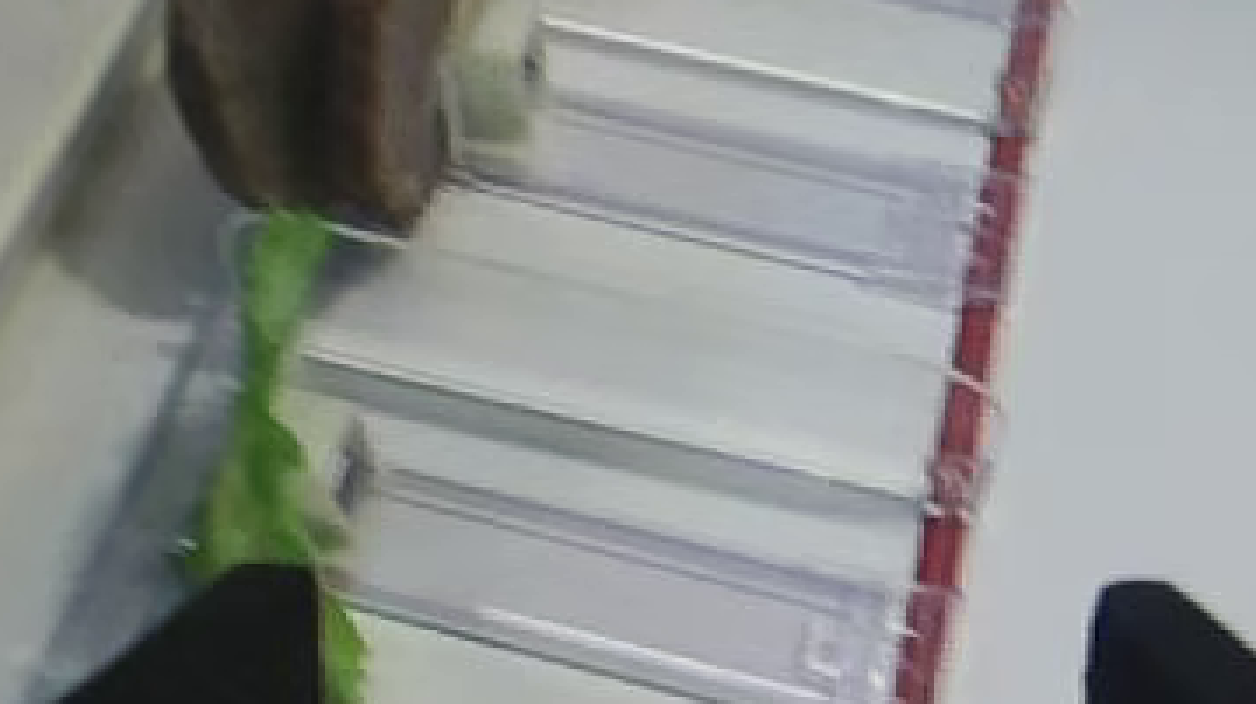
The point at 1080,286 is 0.0 centimetres above the table.
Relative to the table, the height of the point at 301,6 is 7.0 centimetres.
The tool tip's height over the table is 24.3 centimetres.
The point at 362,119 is 6.9 centimetres above the table.
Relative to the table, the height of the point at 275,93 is 6.3 centimetres.
